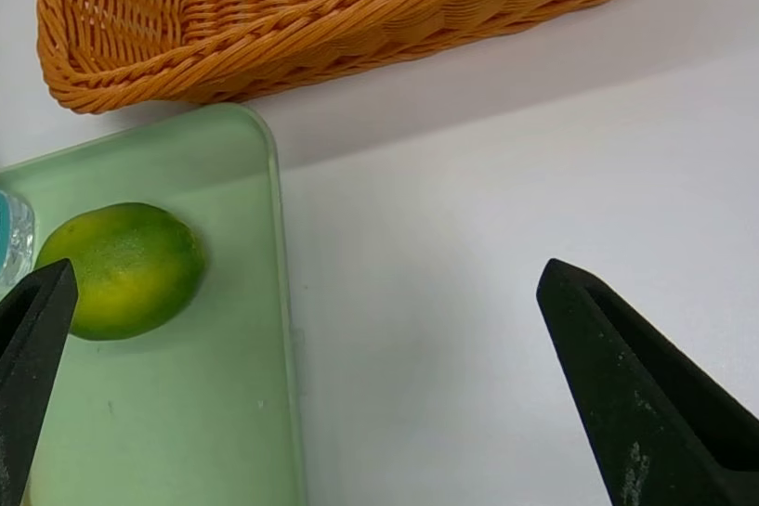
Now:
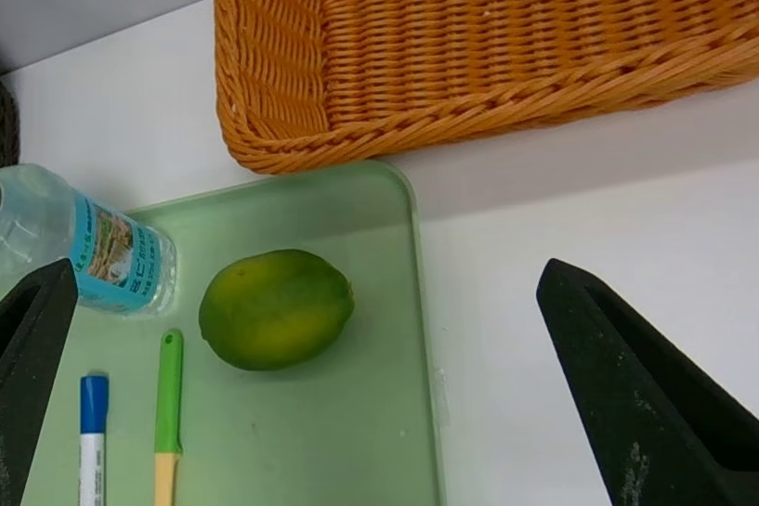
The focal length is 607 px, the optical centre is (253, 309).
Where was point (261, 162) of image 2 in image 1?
[79, 100]
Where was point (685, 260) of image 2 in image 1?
[558, 197]
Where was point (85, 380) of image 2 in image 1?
out of view
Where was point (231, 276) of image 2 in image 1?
[61, 233]
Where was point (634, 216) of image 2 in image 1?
[507, 152]
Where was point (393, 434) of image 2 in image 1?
[253, 406]
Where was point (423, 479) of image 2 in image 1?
[283, 454]
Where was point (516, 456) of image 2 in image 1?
[381, 423]
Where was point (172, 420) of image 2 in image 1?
hidden
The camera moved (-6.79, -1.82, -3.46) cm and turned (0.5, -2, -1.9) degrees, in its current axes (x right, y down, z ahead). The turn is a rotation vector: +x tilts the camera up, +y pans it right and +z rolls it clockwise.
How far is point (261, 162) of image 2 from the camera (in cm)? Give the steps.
Same point in image 1: (79, 100)
Lens distortion: small
With the camera's turn undone = (79, 100) rotated by (-0.5, 2, 1.9) degrees = (109, 103)
Parallax in x = 109 - 261 = -152 px
Pixels from centre = 109 - 253 = -144 px
Depth = (focal length × move right - pixels from centre × move ahead) / parallax = (607 × (-6.79) - (-144) × (-3.46)) / (-152) = (-4121.53 - 498.24) / (-152) = -4619.77 / (-152) = 30.4 cm
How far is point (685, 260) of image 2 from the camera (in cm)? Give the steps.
Same point in image 1: (558, 197)
Lens distortion: small
With the camera's turn undone = (558, 197) rotated by (-0.5, 2, 1.9) degrees = (588, 211)
Parallax in x = 588 - 685 = -97 px
Pixels from centre = 588 - 253 = 335 px
Depth = (focal length × move right - pixels from centre × move ahead) / parallax = (607 × (-6.79) - 335 × (-3.46)) / (-97) = (-4121.53 - (-1159.1)) / (-97) = -2962.43 / (-97) = 30.5 cm
